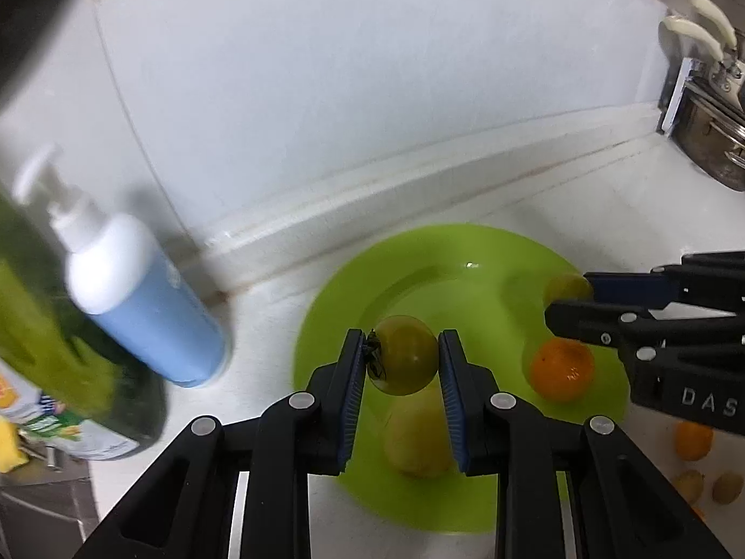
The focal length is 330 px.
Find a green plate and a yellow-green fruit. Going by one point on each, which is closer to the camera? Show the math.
Green plate: pixel (478, 281), depth ≈ 24.4 cm
Yellow-green fruit: pixel (403, 347), depth ≈ 10.8 cm
Depths: 10.8 < 24.4
Closer: yellow-green fruit
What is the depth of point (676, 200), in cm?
32.1
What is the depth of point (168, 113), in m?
0.15
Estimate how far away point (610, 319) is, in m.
0.11
